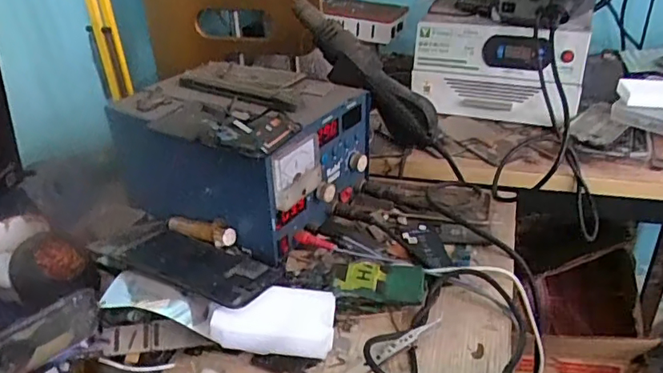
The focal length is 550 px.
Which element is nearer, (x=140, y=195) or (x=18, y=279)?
(x=18, y=279)

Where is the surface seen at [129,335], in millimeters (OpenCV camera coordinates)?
(-168, 124, 453)

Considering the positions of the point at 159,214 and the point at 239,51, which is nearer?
the point at 159,214

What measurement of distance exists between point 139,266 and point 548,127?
61.6cm

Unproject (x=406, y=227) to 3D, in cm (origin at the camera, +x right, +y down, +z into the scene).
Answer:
(8.1, 4.4, 58.9)

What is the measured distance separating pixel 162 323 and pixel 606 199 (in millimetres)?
568

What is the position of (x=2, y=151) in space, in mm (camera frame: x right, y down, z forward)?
(-331, -35, 551)

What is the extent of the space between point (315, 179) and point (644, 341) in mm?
649

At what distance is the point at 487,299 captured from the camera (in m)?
0.496

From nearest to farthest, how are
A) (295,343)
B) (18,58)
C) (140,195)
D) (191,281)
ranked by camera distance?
(295,343) → (191,281) → (140,195) → (18,58)

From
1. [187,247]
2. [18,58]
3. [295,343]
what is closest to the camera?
[295,343]

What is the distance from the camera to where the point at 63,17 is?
786 millimetres

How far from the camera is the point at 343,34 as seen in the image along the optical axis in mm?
1163

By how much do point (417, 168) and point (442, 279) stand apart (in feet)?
0.885

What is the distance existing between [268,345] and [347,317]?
0.272 feet

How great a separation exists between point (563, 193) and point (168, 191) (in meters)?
0.496

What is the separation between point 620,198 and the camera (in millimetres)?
707

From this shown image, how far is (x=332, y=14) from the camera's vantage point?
3.550 ft

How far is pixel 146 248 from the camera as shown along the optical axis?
1.732ft

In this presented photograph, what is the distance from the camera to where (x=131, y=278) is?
0.487 meters

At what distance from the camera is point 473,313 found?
0.487 metres

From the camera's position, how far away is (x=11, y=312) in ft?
1.604

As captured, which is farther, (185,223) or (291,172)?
(185,223)
